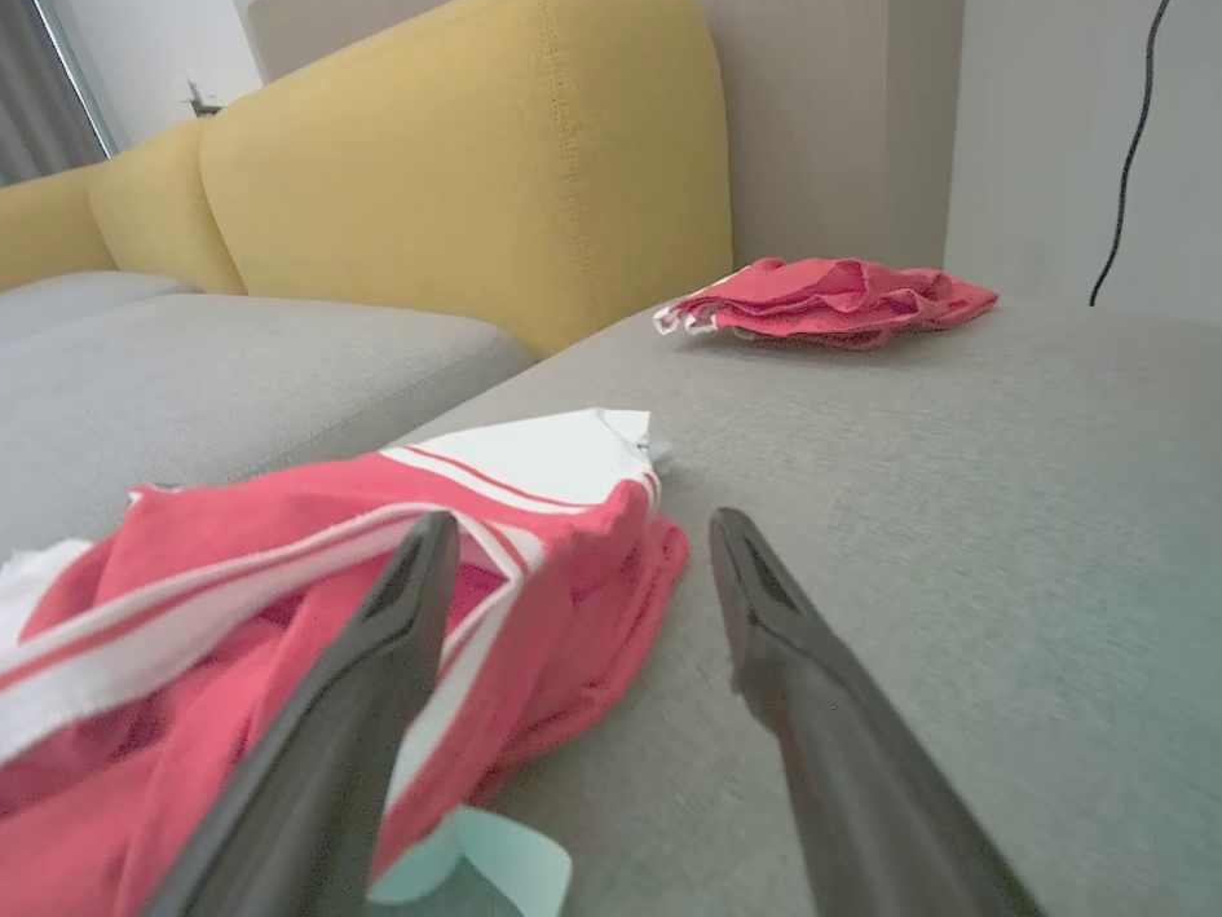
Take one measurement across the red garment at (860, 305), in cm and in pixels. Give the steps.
True size ≈ 18.5 cm
Opposite edges: (697, 291), (978, 315)
Size in the image = √((978 - 697)² + (315 - 291)²) = 282 px
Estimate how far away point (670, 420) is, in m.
0.356
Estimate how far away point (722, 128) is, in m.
0.783
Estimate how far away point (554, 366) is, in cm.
49.1
